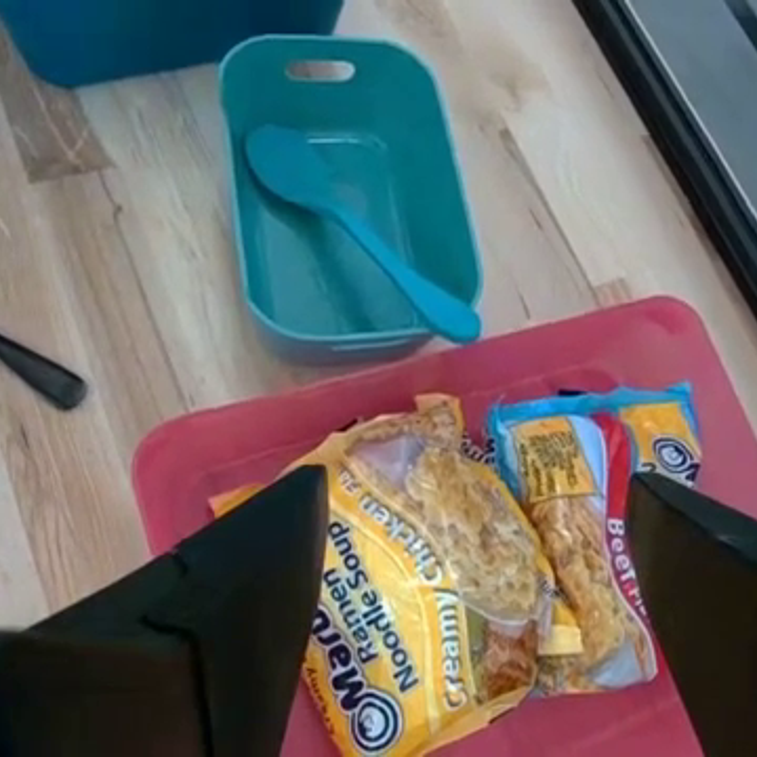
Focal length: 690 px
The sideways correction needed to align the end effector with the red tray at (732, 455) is 13.5 cm right.
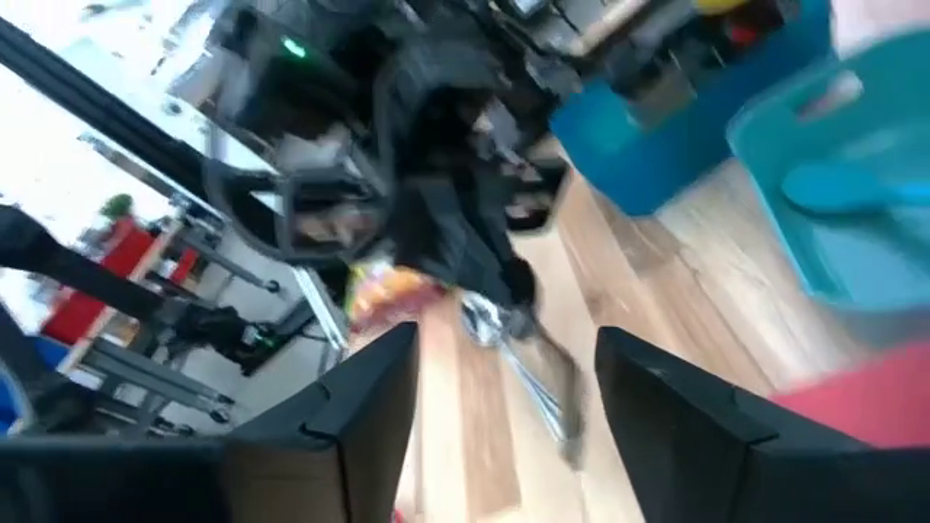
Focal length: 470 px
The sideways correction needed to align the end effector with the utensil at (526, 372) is 3.7 cm right.
